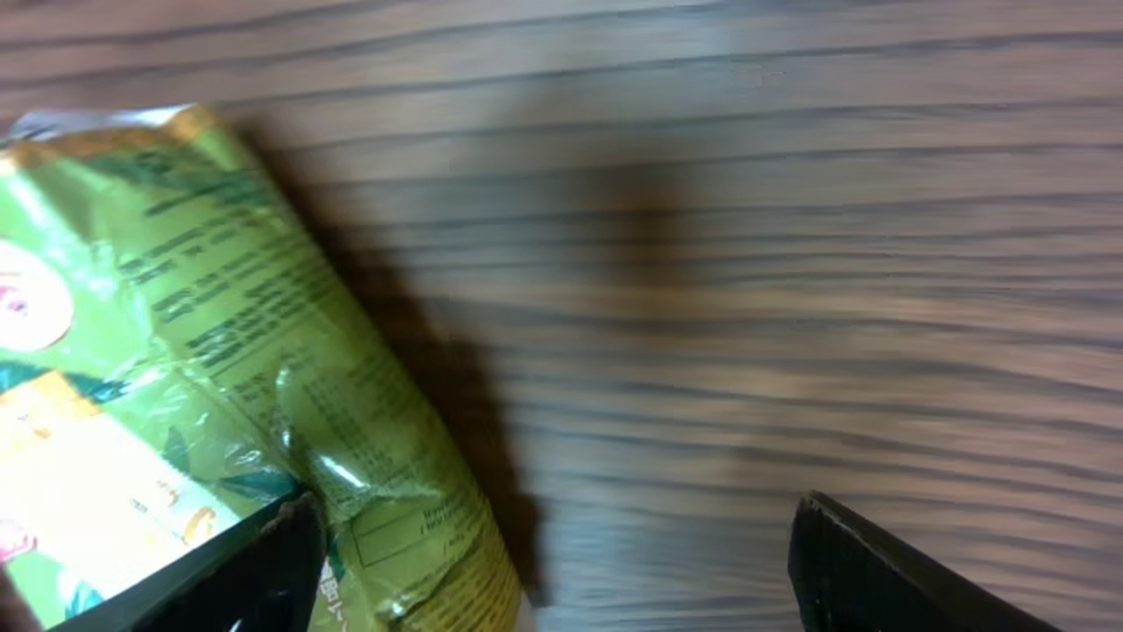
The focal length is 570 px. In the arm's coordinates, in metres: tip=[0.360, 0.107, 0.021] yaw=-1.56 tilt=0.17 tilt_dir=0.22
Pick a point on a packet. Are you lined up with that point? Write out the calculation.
Packet: at (204, 380)
Going straight down, the gripper lands at: (561, 434)
Error right in the picture ≈ -0.056 m
Error up in the picture ≈ 0.025 m
Picture right, in the arm's axes = (cos(yaw), sin(yaw)) = (cos(-1.56), sin(-1.56)) = (0.011, -1.000)
Picture up, in the arm's axes = (-sin(yaw), cos(yaw)) = (1.000, 0.011)
Move = error right × picture right + error up × picture up = -0.056 × (0.011, -1.000) + 0.025 × (1.000, 0.011) = (0.024, 0.056) m
Goal = tip + move = (0.360, 0.107) + (0.024, 0.056) = (0.384, 0.163) m
Length of the move = √(0.024² + 0.056²) = 0.061 m
Lined up (within 0.02 m)? 0.061 ≥ 0.02, so no
